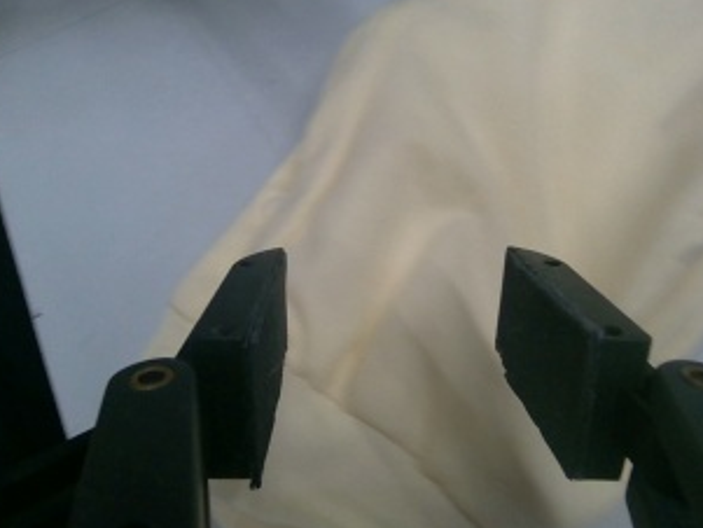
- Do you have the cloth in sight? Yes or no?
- yes
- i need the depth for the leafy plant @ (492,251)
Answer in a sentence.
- No leafy plant in view, so I can't say.
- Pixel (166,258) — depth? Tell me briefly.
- Close to 19.1cm.
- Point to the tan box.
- I can't see the tan box here.
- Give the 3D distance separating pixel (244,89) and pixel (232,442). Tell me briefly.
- About 18.5cm.
